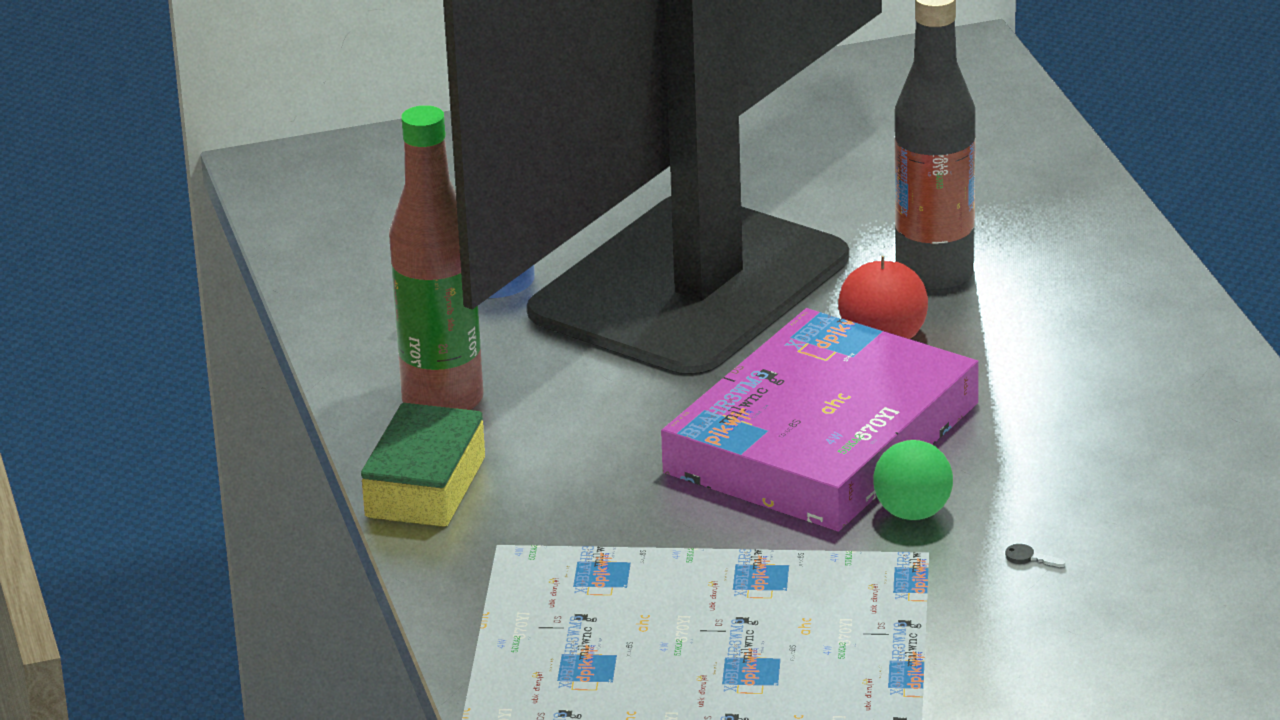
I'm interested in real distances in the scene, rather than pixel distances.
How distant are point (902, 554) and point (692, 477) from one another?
171 mm

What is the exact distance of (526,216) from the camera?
291.4cm

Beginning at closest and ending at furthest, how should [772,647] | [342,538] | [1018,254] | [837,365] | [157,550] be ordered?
[772,647], [837,365], [1018,254], [342,538], [157,550]

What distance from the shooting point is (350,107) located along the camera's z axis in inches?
132.43

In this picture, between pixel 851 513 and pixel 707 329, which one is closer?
pixel 851 513

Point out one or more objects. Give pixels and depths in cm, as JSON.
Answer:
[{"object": "sponge", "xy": [423, 464], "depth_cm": 286.6}]

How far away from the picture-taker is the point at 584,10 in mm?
2901

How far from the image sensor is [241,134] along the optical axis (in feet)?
10.984

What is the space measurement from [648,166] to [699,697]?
1.637 feet

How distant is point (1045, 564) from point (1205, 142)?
2098 millimetres

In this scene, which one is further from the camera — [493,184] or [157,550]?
[157,550]

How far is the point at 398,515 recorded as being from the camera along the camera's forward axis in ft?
9.421

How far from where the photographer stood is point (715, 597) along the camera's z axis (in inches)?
109.61

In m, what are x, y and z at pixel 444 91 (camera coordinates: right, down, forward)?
(-0.160, -0.220, 3.381)

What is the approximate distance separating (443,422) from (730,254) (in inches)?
12.34

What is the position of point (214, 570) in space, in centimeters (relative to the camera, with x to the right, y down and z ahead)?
(-42.7, 21.1, 414.6)

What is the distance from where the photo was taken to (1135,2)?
16.868ft

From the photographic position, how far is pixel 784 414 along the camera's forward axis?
290.8 centimetres
